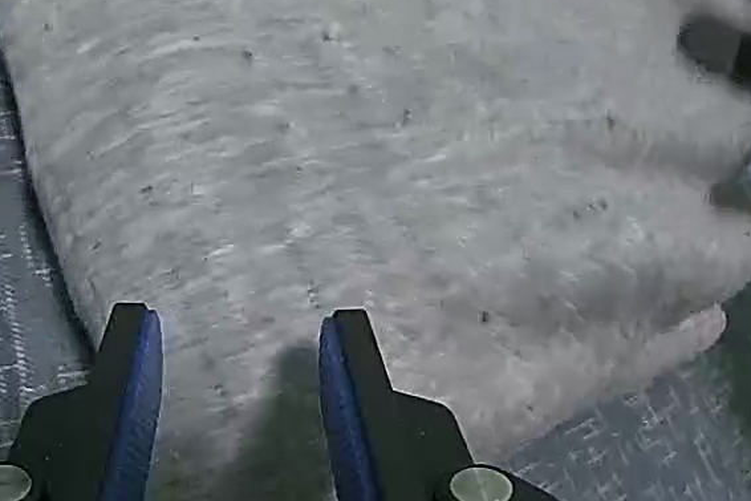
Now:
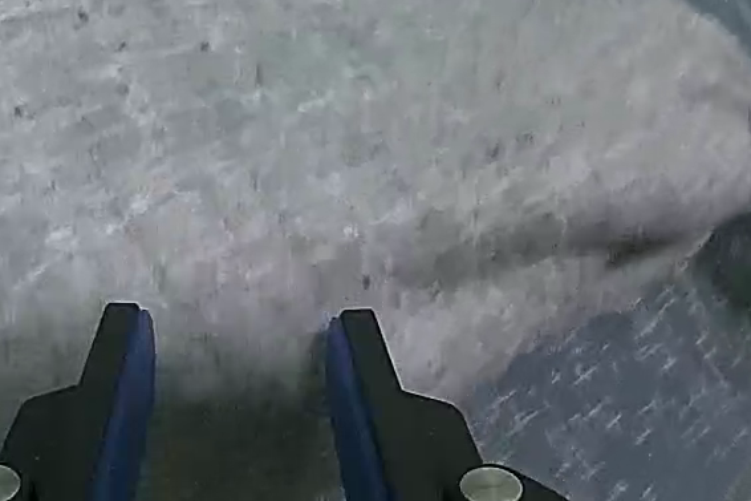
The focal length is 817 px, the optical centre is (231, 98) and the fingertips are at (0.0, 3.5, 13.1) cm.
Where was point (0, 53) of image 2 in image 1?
[169, 81]
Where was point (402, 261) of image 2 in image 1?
[513, 302]
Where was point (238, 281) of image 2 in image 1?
[380, 308]
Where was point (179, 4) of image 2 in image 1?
[332, 49]
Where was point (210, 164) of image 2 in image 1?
[362, 200]
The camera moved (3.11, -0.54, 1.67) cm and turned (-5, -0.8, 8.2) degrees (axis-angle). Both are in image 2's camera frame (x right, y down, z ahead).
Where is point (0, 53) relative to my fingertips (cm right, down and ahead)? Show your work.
In image 1: (169, 81)
Lens distortion: small
Corrected for the turn = (169, 81) rotated by (5, 0.8, -8.2) degrees = (173, 18)
Parallax in x = 173 - 0 = 173 px
Pixels from centre = 173 - 231 = -58 px
Depth = (focal length × move right - pixels from centre × move ahead) / parallax = (817 × 3.11 - (-58) × 1.67) / 173 = (2540.87 - (-96.86)) / 173 = 2637.73 / 173 = 15.2 cm
Right of the camera = (x - centre x) × depth / focal length = (0 - 231) × 15.2 / 817 = -4.3 cm
Down from the camera = (y - centre y) × depth / focal length = (53 - 98) × 15.2 / 817 = -0.8 cm
Offset = (right, down, depth) - fingertips = (-4.3, -0.8, 15.2) - (0.0, 3.5, 13.1) = (-4.3, -4.3, 2.1) cm
Would the fingertips close on that exact spot? no
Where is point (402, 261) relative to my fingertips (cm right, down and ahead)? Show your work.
In image 1: (513, 302)
Lens distortion: too large to triangulate
Depth by eye ≈ 13.7 cm
Right of the camera = (x - centre x) × depth / focal length = (402 - 231) × 13.7 / 817 = 2.9 cm
Down from the camera = (y - centre y) × depth / focal length = (261 - 98) × 13.7 / 817 = 2.7 cm
Offset = (right, down, depth) - fingertips = (2.9, 2.7, 13.7) - (0.0, 3.5, 13.1) = (2.9, -0.8, 0.6) cm
Would the fingertips close on that exact spot? maybe
